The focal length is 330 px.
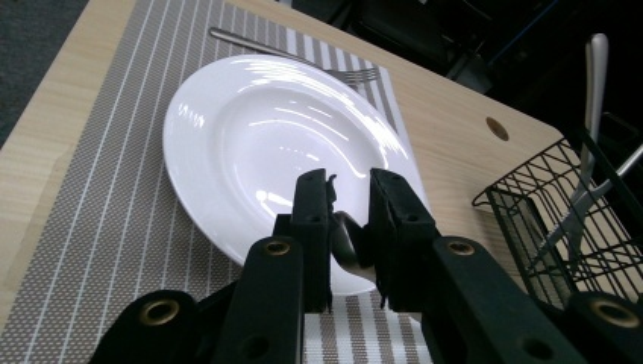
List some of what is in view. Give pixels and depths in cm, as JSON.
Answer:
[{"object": "striped mat", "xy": [99, 228], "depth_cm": 18.8}]

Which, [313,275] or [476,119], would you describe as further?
[476,119]

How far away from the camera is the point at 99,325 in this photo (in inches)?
6.49

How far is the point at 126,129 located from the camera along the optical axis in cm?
22.8

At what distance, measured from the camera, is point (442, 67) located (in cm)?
117.0

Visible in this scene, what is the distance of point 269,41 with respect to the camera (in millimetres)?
366

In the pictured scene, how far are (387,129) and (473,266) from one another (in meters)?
0.26

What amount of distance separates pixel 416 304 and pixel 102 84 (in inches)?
10.34

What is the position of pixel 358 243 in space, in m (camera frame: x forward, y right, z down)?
(0.094, 0.011, 0.017)

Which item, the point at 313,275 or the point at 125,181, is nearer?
the point at 313,275

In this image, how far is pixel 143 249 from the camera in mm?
193

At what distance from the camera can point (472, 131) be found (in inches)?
19.02

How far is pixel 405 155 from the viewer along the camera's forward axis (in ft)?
1.01

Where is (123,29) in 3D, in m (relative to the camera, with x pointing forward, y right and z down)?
(0.276, -0.168, -0.129)

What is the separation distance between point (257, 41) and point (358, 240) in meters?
0.32

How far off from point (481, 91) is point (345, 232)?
2.51m

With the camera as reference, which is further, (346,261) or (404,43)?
(404,43)

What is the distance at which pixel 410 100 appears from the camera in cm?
44.3
